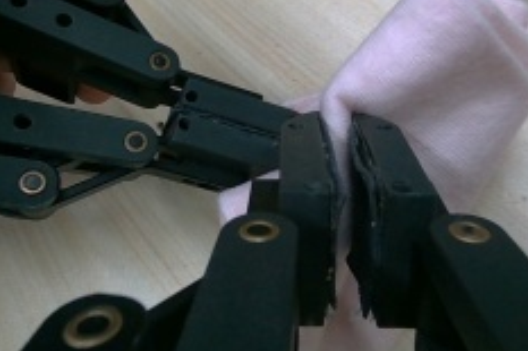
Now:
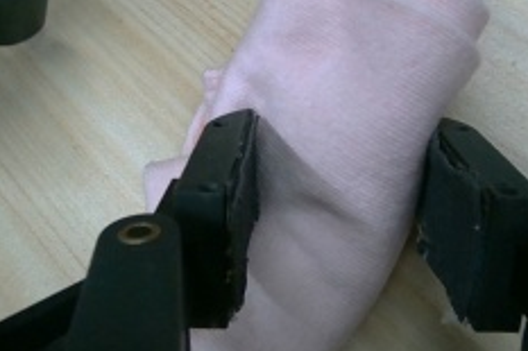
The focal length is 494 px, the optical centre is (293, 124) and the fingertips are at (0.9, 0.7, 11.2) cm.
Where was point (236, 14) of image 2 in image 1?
[298, 52]
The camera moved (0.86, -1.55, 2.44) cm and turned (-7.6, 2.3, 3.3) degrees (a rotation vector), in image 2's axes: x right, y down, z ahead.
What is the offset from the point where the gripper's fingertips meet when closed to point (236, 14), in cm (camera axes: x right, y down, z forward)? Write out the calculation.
Match in image 1: (298, 52)
Lens distortion: small
Corrected for the turn = (298, 52) rotated by (7.6, -2.3, -3.3) degrees = (272, -16)
Parallax in x = 272 − 236 = 36 px
Pixels from centre = 272 − 293 = -21 px
Depth = (focal length × move right − pixels from centre × move ahead) / parallax = (494 × 0.86 − (-21) × 2.44) / 36 = (424.84 − (-51.24)) / 36 = 476.08 / 36 = 13.2 cm
Right of the camera = (x − centre x) × depth / focal length = (236 − 293) × 13.2 / 494 = -1.5 cm
Down from the camera = (y − centre y) × depth / focal length = (14 − 124) × 13.2 / 494 = -2.9 cm
Offset = (right, down, depth) − fingertips = (-1.5, -2.9, 13.2) − (0.9, 0.7, 11.2) = (-2.4, -3.6, 2.0) cm
Between the fingers? no
